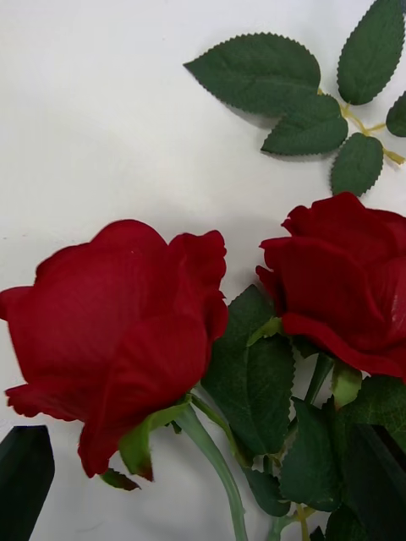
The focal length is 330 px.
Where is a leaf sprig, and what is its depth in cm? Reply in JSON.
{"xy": [321, 92], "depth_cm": 19.8}
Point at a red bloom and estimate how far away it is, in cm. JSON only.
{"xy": [117, 330], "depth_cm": 9.4}
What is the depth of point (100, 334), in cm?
9.4
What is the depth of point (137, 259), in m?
0.103
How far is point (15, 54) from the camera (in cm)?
16.6
